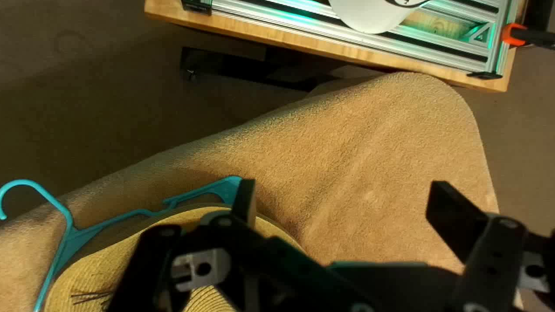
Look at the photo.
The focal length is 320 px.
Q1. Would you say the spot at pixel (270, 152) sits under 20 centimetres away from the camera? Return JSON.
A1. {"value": false}

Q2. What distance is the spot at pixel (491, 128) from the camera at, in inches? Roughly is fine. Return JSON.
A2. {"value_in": 59}

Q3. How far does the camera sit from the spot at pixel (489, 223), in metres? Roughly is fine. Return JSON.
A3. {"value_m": 0.12}

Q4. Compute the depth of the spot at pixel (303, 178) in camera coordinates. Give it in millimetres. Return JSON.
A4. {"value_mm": 482}

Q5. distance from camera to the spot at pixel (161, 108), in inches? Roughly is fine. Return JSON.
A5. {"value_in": 42}

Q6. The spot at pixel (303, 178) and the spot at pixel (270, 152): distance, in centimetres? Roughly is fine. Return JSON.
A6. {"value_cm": 7}

